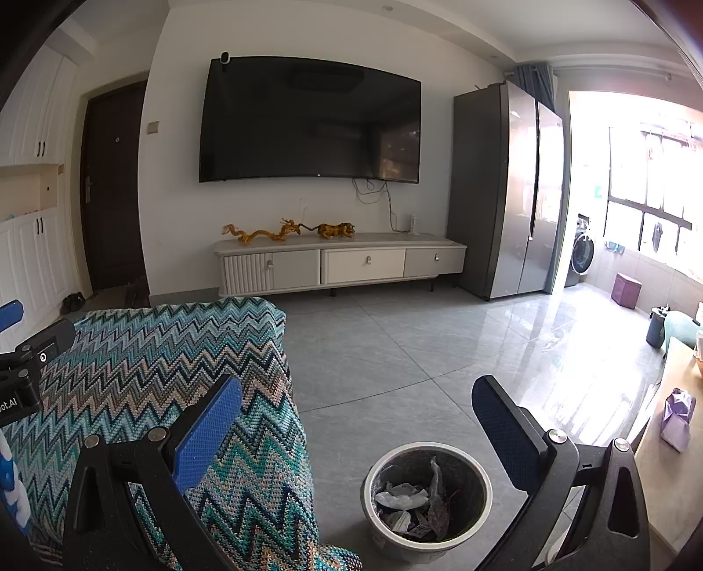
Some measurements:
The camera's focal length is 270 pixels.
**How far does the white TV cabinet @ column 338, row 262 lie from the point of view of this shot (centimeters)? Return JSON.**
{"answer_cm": 170.5}

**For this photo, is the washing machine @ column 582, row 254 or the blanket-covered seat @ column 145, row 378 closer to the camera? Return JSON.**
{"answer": "blanket-covered seat"}

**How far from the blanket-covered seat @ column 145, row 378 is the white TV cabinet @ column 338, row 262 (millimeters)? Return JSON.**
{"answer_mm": 1438}

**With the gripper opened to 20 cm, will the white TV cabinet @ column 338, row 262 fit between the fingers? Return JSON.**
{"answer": false}

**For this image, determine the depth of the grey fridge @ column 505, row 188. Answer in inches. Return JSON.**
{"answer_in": 63.4}

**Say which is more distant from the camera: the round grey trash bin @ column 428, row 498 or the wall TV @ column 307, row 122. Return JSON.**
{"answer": "wall TV"}

